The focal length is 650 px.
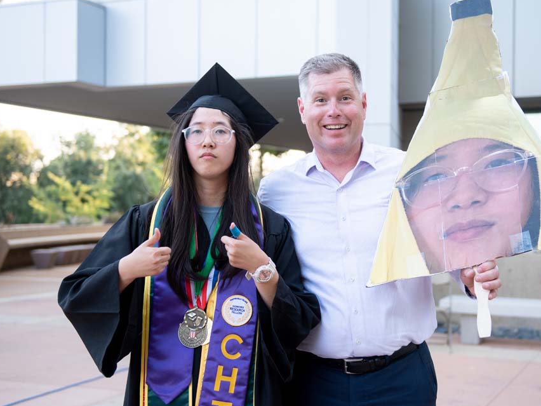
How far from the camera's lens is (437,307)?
8890 mm

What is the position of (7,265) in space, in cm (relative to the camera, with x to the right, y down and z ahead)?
(-680, 163, 1715)

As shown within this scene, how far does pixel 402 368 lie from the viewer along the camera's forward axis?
2480 millimetres

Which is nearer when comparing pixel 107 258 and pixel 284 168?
pixel 107 258

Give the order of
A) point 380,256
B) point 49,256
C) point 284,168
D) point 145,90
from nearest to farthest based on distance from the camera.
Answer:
point 380,256
point 284,168
point 145,90
point 49,256

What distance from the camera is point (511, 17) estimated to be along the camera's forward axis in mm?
10256

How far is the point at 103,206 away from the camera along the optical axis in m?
31.6

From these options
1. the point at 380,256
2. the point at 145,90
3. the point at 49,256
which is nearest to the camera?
the point at 380,256

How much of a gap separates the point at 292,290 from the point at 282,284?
17 centimetres

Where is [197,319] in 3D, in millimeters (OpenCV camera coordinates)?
(-263, 424, 2375)

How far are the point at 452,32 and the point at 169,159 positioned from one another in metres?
1.17

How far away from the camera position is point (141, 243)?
2463 millimetres

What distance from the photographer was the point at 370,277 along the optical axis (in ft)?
7.45

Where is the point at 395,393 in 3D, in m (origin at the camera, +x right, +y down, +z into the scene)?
(0.47, 0.72, 2.44)

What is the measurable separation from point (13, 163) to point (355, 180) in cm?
2718

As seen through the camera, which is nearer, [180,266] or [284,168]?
[180,266]

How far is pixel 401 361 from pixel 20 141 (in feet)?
89.7

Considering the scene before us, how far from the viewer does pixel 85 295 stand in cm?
229

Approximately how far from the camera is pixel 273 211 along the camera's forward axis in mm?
2604

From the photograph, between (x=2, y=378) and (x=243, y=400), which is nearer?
(x=243, y=400)

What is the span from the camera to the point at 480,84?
2.27m

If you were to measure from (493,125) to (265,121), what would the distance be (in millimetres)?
943

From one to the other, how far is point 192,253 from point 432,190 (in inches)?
35.2
